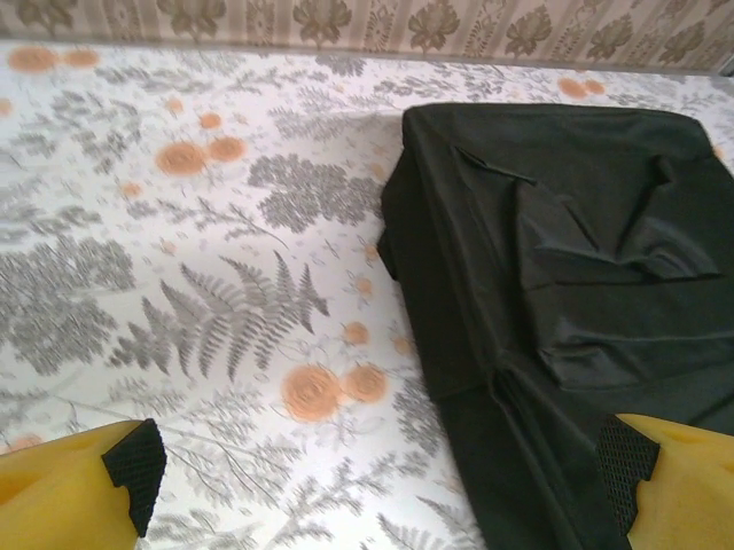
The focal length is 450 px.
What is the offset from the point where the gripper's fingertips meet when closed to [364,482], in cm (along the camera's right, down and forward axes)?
(-0.6, 10.3, 20.2)

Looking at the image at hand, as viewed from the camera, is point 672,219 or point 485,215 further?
point 672,219

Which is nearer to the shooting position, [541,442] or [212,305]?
[541,442]

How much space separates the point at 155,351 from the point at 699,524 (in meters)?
0.314

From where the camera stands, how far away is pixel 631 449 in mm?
83

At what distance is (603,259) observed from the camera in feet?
0.988

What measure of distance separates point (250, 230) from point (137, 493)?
0.996 feet

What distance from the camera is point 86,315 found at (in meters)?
0.310

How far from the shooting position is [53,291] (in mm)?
314

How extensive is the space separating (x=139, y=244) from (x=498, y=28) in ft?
1.691

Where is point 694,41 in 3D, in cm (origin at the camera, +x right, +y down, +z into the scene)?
(50.0, -36.2, 68.4)

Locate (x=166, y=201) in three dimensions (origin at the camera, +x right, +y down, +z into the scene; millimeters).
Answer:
(-171, -62, 371)

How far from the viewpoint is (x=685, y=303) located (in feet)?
0.981

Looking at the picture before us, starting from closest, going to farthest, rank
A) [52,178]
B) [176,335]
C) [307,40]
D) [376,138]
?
1. [176,335]
2. [52,178]
3. [376,138]
4. [307,40]

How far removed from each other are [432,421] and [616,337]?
0.452 feet

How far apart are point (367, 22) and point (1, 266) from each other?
1.473 feet

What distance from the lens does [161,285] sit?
33.3 centimetres

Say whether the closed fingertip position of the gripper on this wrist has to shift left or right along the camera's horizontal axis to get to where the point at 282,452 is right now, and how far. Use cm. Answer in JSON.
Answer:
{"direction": "left", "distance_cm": 6.0}

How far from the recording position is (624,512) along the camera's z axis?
3.38 inches

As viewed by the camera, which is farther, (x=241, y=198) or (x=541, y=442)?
(x=241, y=198)

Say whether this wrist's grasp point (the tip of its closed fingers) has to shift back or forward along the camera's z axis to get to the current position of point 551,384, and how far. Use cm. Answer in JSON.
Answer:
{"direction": "forward", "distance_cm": 14.5}

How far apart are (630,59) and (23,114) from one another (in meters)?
0.786

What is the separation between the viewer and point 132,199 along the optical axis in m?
0.365

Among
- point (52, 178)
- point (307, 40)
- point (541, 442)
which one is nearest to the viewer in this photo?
point (541, 442)

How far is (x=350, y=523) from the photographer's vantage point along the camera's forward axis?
0.281 m

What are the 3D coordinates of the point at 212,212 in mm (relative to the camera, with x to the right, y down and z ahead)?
(-133, -53, 375)

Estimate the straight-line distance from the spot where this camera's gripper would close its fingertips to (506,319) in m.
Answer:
0.175
